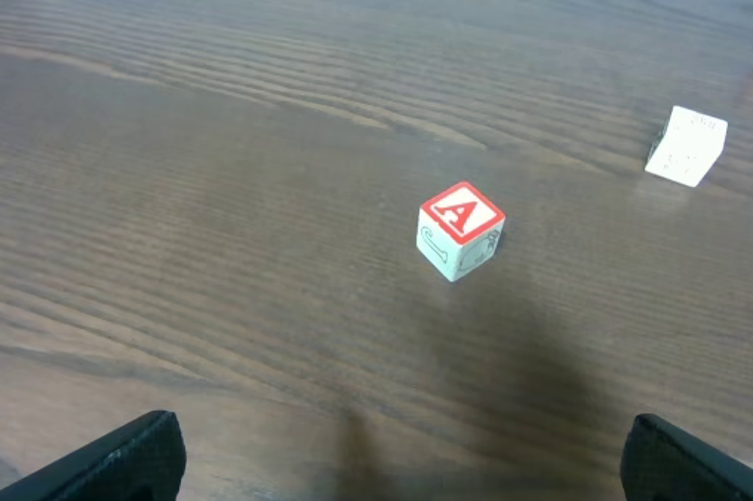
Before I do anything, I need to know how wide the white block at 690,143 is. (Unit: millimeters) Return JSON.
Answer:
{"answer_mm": 32}
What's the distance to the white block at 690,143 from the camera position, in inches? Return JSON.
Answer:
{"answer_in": 10.3}
